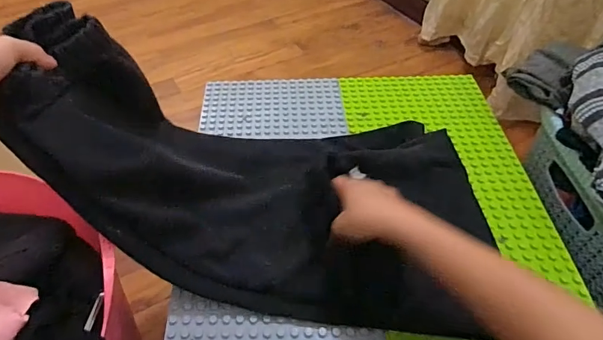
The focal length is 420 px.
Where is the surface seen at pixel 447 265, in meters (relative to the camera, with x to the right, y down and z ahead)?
(0.123, 0.081, 0.368)

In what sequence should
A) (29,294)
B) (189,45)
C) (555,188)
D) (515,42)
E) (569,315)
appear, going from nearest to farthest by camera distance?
1. (569,315)
2. (29,294)
3. (555,188)
4. (515,42)
5. (189,45)

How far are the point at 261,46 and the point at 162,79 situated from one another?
357 mm

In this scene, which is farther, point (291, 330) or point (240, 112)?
point (240, 112)

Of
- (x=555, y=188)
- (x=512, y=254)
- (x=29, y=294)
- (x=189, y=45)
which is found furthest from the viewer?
(x=189, y=45)

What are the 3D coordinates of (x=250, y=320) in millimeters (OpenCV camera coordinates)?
(-61, 179, 494)

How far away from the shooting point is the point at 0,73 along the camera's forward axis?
1.081 feet

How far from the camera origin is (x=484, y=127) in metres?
0.72

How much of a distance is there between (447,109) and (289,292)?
0.44 m

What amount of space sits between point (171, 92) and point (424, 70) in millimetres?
789

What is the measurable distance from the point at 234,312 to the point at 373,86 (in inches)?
19.53

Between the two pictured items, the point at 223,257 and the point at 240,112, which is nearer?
the point at 223,257

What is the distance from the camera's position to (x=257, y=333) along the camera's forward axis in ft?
1.59

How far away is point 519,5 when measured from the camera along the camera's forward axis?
1120 mm

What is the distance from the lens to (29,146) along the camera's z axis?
14.93 inches

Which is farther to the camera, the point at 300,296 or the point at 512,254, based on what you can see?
the point at 512,254

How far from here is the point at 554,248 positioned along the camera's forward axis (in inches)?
22.71

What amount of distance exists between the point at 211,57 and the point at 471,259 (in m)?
1.17

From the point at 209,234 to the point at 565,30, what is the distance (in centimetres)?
95.0

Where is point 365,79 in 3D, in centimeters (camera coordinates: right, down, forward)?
(12.0, -17.3, 81.1)

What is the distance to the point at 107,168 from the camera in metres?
0.45

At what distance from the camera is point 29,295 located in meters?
0.44

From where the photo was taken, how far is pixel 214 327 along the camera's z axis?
48.8 cm
